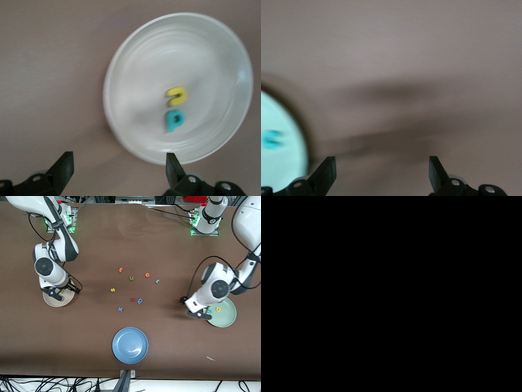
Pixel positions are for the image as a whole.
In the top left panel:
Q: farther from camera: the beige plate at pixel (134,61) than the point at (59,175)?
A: yes
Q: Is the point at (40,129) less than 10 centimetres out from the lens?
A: no
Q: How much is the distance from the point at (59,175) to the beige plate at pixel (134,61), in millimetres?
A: ~150 millimetres
